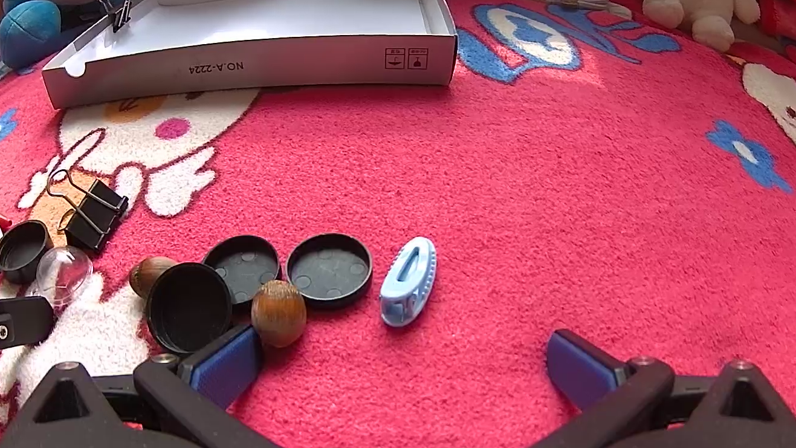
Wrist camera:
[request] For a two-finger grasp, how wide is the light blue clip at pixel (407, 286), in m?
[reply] 0.017 m.
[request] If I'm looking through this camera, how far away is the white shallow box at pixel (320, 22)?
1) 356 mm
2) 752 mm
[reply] 1) 356 mm
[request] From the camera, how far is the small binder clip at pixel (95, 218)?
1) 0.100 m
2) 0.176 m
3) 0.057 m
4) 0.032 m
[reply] 2) 0.176 m
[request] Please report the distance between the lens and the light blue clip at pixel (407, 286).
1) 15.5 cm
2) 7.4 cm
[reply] 1) 15.5 cm
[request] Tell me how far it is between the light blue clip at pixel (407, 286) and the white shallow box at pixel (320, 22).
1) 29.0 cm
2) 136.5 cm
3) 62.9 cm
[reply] 1) 29.0 cm
